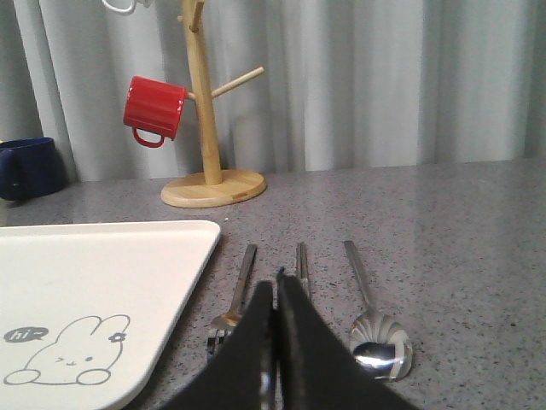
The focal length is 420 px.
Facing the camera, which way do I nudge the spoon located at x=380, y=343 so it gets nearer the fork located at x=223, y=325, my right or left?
right

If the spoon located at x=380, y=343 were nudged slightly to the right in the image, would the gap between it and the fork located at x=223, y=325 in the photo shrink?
no

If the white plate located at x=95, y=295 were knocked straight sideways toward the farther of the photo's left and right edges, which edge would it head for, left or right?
right

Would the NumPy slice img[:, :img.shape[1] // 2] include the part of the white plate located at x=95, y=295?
yes

